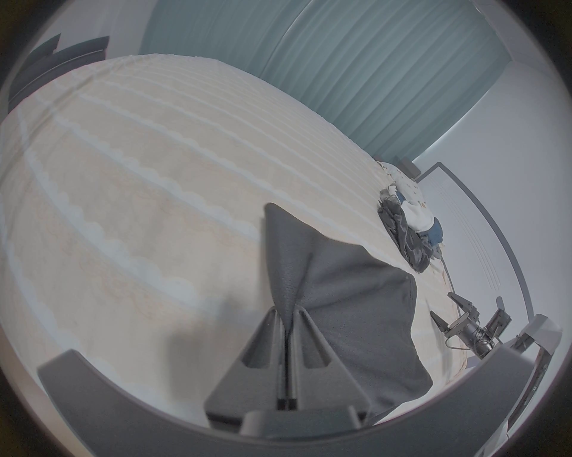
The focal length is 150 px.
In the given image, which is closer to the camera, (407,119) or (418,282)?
(418,282)

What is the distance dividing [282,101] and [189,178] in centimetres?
72.6

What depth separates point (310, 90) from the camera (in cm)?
105.2

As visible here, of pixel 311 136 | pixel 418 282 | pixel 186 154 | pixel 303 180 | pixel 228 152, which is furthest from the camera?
pixel 311 136

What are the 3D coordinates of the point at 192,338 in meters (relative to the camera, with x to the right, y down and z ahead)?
(-0.061, 0.072, 0.079)

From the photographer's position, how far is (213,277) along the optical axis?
111 millimetres

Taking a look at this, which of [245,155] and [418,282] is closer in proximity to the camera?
[245,155]

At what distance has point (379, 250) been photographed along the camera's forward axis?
28.1cm

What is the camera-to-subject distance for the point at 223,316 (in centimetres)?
9.8

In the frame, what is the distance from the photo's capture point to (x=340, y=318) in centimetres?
14.1

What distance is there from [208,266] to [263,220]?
0.076 m

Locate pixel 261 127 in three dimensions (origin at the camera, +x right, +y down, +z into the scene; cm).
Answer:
(-5.2, -22.0, 29.7)

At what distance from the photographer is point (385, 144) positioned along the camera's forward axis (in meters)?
1.293

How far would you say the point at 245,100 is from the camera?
0.360 m

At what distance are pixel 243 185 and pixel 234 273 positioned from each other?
0.106 meters

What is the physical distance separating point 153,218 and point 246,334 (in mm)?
118

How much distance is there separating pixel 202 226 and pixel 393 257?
374 mm

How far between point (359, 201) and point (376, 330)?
0.956ft

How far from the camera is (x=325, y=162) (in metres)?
0.381

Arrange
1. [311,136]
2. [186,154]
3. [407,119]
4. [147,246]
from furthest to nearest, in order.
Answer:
[407,119], [311,136], [186,154], [147,246]

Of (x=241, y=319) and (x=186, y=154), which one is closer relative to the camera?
(x=241, y=319)

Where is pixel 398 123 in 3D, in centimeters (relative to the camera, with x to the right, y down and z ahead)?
(107.7, -100.7, 109.3)

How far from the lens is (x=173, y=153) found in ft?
0.481
